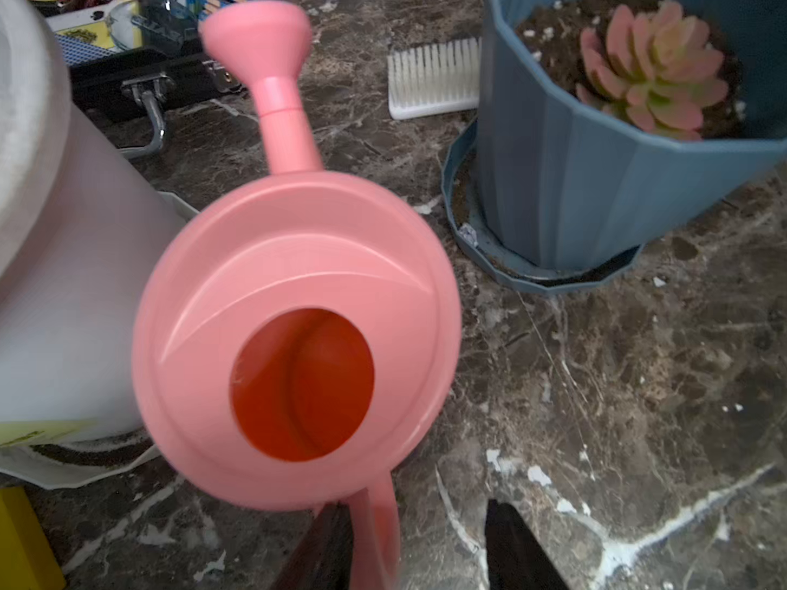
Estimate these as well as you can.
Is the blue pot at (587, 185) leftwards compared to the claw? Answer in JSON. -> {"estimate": false}
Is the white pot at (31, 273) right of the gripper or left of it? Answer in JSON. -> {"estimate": "left"}
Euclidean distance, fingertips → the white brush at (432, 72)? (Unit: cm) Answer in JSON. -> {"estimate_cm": 25.8}
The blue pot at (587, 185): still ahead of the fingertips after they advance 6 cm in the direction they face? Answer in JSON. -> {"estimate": true}
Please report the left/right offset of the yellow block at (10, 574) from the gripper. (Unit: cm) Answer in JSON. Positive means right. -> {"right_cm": -19.9}
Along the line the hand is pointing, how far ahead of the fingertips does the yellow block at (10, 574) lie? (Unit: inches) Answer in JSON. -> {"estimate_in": 1.7}
